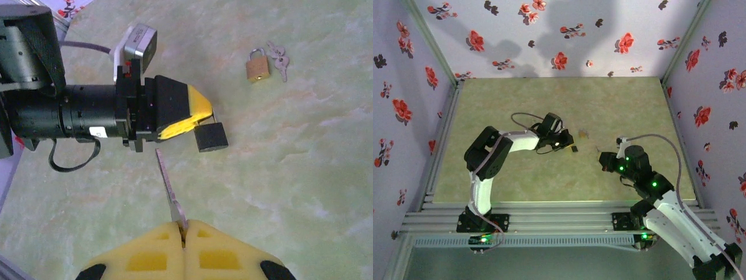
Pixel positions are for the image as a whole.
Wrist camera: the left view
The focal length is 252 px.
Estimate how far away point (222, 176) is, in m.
0.27
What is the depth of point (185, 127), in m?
0.28
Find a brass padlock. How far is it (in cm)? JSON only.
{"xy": [258, 67], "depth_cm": 28.2}
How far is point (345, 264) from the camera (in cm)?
18.4
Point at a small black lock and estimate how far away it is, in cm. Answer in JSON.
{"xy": [210, 137], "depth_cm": 26.8}
